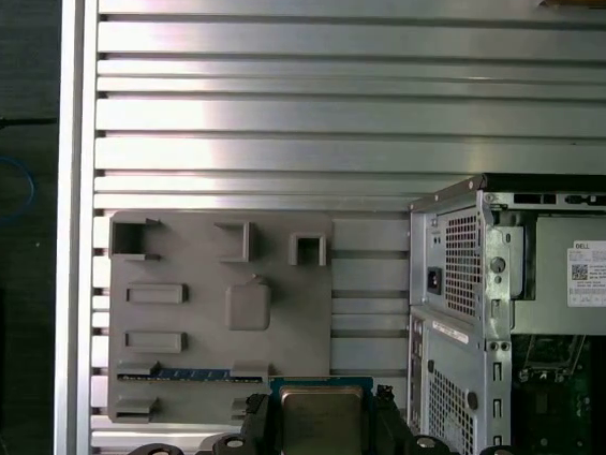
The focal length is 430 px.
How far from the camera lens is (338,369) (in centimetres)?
42.2

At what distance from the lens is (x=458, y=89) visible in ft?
1.456

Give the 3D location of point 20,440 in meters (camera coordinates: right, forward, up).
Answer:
(-0.840, 1.212, -0.634)

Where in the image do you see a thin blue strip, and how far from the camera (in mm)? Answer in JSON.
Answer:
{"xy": [186, 376], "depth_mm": 394}

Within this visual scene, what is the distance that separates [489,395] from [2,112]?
1532 mm

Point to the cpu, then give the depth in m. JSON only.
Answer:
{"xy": [323, 429], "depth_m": 0.148}

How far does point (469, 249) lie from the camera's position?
31.7cm

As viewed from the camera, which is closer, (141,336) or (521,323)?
(521,323)

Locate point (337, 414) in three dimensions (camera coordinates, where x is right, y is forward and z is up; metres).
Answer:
(0.012, 0.149, -0.067)

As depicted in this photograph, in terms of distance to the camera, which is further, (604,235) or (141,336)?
(141,336)

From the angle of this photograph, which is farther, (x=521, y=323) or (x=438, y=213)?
(x=438, y=213)

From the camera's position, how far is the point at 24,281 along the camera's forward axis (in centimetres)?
124.6

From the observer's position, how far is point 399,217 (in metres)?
0.436

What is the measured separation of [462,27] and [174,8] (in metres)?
0.298

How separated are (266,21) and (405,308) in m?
0.326

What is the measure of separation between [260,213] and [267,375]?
157 mm

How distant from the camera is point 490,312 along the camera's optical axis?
25.8 cm

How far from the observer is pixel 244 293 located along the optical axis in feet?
0.920

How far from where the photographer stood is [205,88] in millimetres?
438
